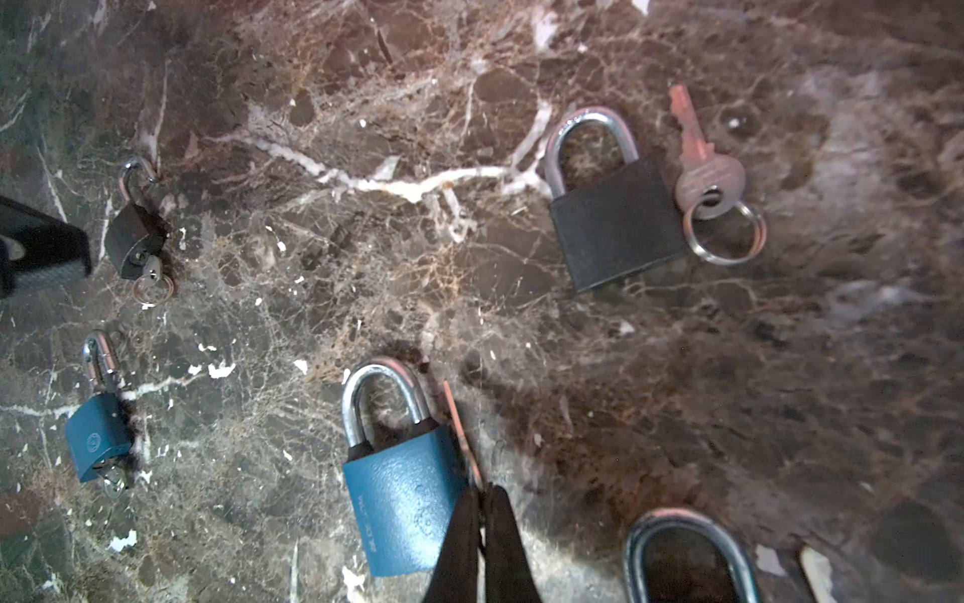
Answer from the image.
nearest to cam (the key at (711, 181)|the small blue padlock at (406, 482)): The key.
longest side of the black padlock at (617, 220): 5.1 cm.
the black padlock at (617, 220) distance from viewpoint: 9.6 cm.
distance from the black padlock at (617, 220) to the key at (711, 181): 2.7 cm.
